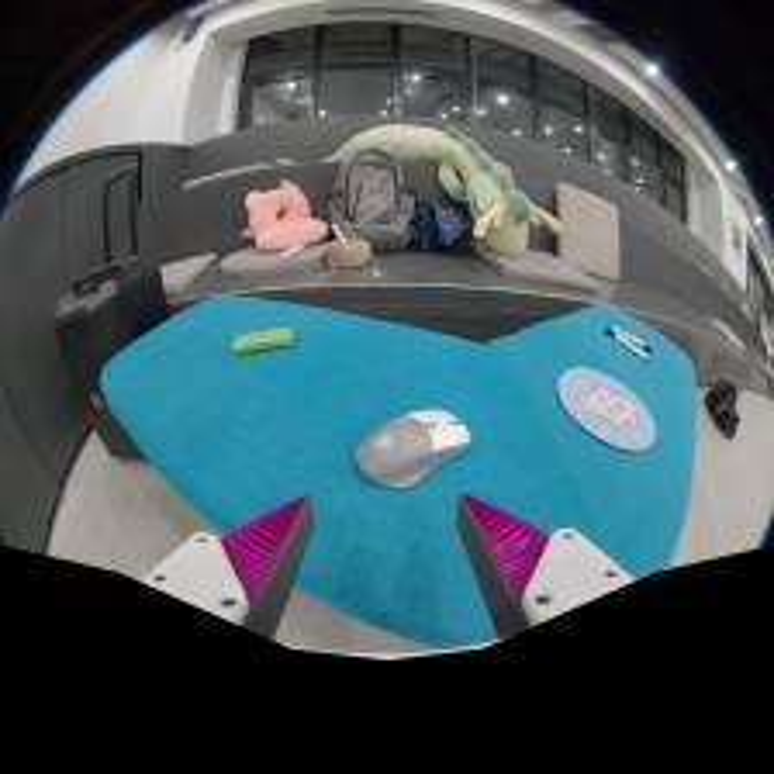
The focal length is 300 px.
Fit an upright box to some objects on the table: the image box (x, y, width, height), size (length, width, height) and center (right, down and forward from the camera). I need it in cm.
gray computer mouse: [356, 411, 114, 76], [11.6, 5.7, 3.7], [3.0, 6.2, 30.6] cm

